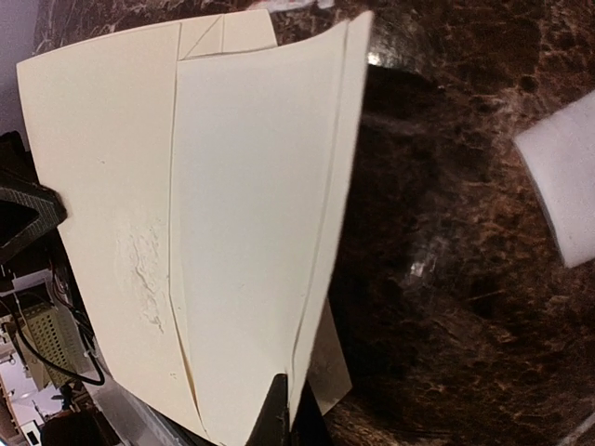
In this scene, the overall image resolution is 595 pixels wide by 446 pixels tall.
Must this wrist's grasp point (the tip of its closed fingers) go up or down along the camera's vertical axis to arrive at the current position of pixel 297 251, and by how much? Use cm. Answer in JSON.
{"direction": "up", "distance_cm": 4.5}

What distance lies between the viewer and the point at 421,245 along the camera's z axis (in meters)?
0.067

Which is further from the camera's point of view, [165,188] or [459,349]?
[165,188]

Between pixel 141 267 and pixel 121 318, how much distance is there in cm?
5.0

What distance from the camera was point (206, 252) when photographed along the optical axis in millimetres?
109

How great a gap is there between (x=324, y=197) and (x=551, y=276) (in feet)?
0.182

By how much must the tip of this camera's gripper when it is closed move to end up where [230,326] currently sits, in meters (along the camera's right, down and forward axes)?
(-0.022, -0.014, 0.018)

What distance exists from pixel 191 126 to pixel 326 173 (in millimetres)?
51

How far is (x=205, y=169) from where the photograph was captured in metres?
0.099

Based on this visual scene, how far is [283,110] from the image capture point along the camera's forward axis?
77 mm

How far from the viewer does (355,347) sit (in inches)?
3.35

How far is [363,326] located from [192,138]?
3.07 inches

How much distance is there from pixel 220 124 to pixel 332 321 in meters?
0.066

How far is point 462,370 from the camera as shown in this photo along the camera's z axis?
0.066 m

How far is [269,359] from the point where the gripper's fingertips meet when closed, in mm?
12

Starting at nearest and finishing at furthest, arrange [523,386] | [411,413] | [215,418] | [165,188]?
[523,386], [411,413], [165,188], [215,418]

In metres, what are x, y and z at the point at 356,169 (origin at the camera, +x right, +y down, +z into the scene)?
(0.016, -0.013, 0.073)

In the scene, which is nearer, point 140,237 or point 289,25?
point 289,25

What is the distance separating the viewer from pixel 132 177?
0.119 metres

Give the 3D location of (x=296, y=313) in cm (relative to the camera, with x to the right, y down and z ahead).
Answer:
(0.2, 2.6, 9.0)

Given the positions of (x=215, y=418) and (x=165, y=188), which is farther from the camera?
(x=215, y=418)

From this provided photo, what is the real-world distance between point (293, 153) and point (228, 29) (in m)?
0.047

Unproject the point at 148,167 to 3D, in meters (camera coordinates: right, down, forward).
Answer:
(-0.054, -0.022, 0.114)

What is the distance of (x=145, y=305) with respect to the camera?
0.145m

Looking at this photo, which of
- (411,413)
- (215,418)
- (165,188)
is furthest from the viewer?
(215,418)

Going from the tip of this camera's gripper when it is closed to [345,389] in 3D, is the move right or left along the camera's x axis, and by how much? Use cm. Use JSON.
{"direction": "right", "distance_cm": 1.8}

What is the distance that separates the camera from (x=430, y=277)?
67 mm
